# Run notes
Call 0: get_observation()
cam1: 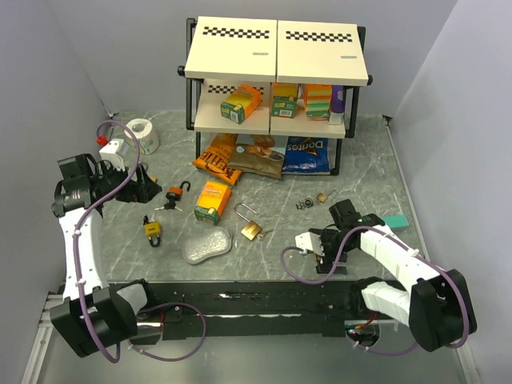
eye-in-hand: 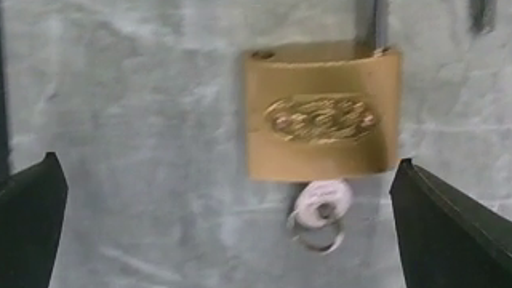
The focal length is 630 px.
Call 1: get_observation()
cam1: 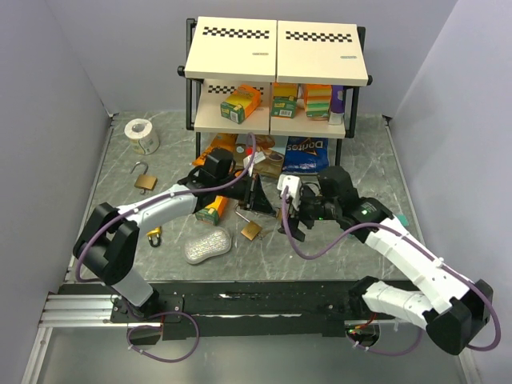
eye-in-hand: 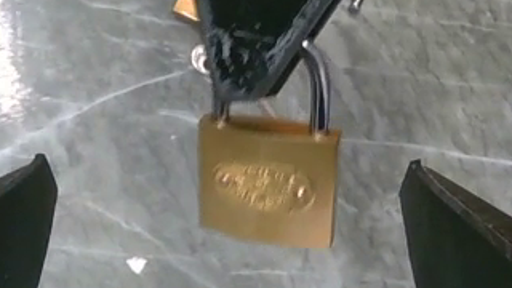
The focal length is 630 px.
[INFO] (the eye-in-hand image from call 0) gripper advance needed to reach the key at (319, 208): 0.6 cm
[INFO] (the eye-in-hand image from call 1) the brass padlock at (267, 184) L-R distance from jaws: 1.1 cm right
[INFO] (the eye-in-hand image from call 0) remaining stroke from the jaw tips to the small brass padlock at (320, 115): 1.0 cm
